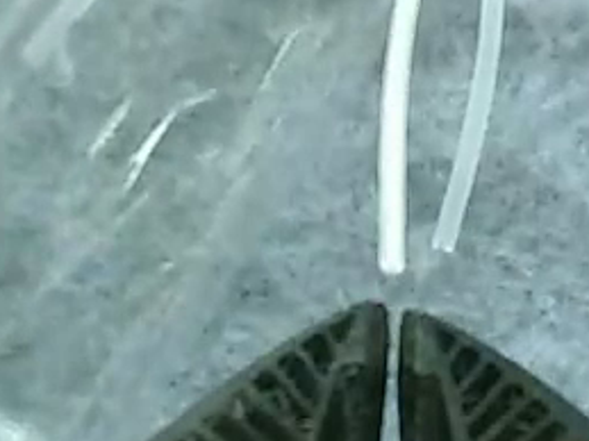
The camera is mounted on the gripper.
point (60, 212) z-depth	6 inches
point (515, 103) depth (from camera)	6 inches
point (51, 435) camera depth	6 inches
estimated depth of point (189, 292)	6 inches
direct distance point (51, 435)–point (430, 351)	2 inches
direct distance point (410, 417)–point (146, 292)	2 inches
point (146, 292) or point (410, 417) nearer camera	point (410, 417)
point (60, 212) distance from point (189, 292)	1 inch
